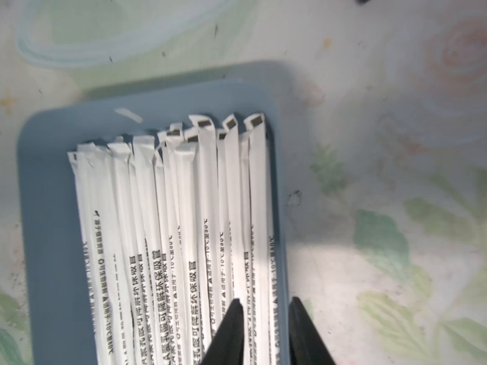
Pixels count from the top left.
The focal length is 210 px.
(1) Suppose you drive the end effector forward by 4 cm. Would you still come up short of the storage box at (x=51, y=195)? Return a boolean.
Solution: True
(2) How should I move, left or right, to get my gripper in line with the storage box at (x=51, y=195)?
Solution: Confirmed: left.
